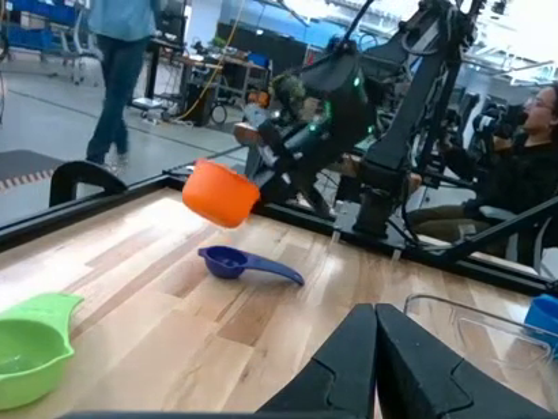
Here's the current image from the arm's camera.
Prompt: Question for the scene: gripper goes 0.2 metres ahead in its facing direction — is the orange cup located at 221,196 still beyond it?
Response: Yep

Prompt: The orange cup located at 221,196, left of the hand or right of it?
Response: Left

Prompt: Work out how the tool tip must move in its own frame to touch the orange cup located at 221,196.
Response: Left by 0.144 metres / down by 0.060 metres / forward by 0.394 metres

